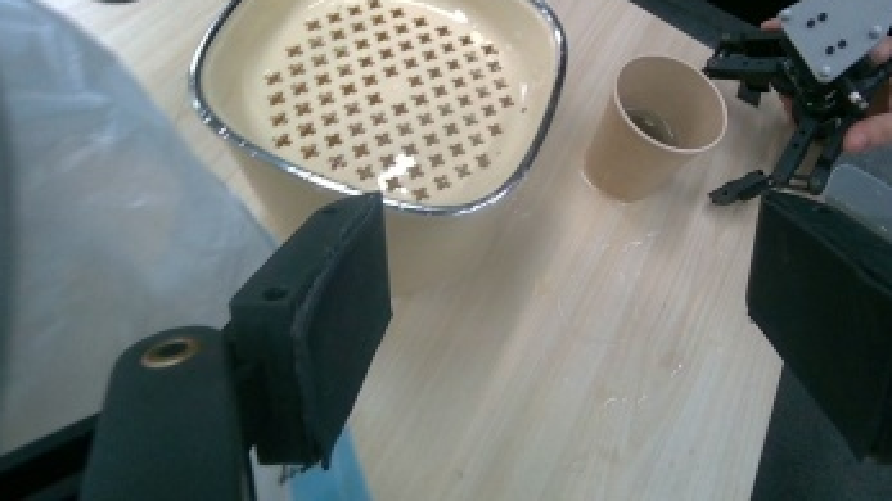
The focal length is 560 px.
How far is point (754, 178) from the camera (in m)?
0.374
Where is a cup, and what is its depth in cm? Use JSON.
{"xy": [664, 119], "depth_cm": 38.1}
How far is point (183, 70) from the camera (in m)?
0.356
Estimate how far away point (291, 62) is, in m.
0.255
